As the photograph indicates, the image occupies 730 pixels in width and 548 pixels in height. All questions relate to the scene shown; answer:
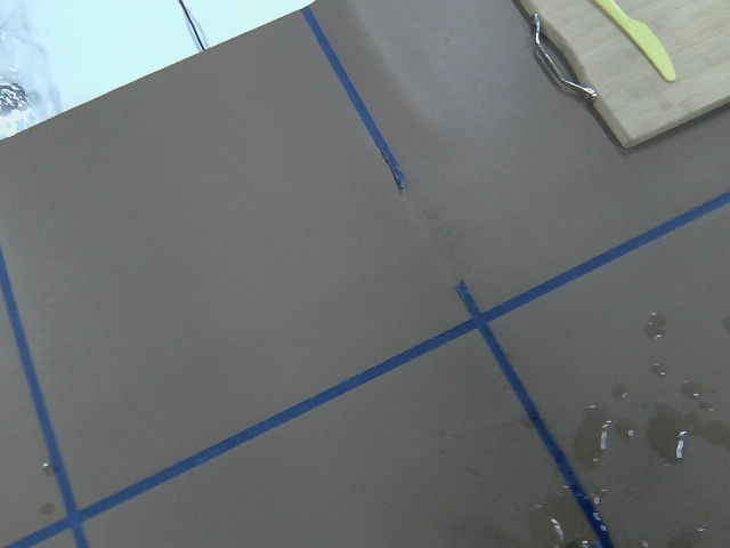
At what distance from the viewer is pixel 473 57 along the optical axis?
56.4cm

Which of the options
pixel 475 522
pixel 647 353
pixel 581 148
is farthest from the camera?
pixel 581 148

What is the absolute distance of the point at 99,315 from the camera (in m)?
0.51

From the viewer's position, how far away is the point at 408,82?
561 millimetres

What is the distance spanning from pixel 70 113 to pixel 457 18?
1.430ft

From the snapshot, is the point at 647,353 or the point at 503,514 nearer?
the point at 503,514

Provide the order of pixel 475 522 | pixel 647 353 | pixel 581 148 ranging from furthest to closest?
pixel 581 148, pixel 647 353, pixel 475 522

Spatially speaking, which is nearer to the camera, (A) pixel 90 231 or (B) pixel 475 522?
(B) pixel 475 522

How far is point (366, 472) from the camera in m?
0.46

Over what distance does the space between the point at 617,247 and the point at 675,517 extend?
0.768ft

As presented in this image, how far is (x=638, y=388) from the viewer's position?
1.508ft

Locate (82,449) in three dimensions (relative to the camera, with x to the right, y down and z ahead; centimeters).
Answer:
(-25.5, 15.5, 47.7)

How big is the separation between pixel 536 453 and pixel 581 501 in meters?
0.05

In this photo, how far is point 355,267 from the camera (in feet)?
1.67

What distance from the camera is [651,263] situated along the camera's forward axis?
489 millimetres

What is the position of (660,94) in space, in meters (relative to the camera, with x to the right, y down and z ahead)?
(0.290, -0.179, 0.519)

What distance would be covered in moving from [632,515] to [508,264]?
0.23 meters

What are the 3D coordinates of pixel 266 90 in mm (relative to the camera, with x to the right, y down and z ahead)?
(-106, -200, 569)

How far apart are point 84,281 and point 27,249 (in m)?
0.07

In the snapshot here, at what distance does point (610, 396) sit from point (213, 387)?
0.35m

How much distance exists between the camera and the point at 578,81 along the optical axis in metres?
0.54

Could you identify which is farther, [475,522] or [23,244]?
[23,244]

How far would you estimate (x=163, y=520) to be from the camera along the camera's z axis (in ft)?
1.50
